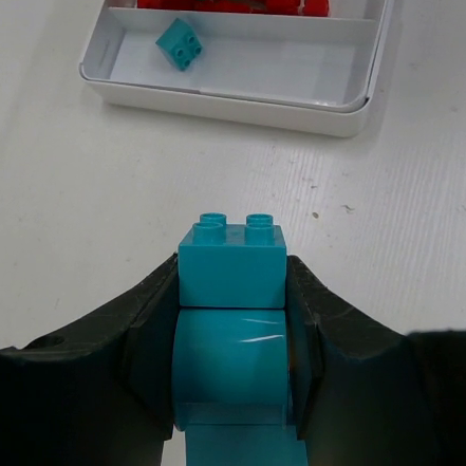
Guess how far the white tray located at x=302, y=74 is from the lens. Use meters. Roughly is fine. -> 0.37
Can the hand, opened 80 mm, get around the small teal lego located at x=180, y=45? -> Yes
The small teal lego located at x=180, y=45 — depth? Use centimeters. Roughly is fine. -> 38
